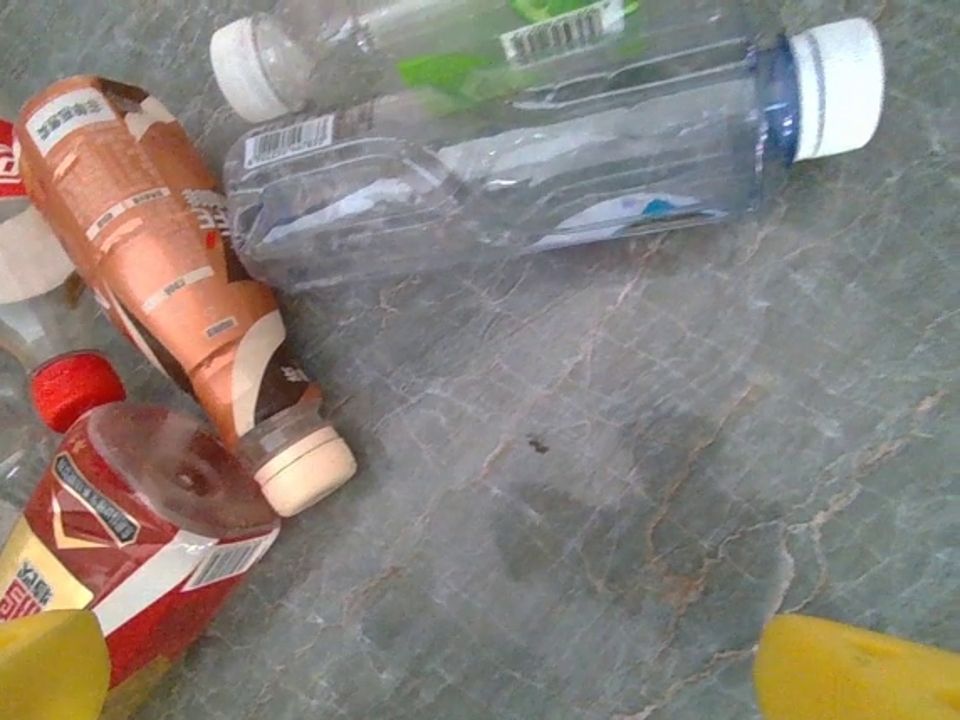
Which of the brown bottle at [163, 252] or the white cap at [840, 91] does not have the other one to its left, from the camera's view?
The brown bottle.

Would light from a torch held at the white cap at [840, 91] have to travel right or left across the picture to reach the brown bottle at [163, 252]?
Left.

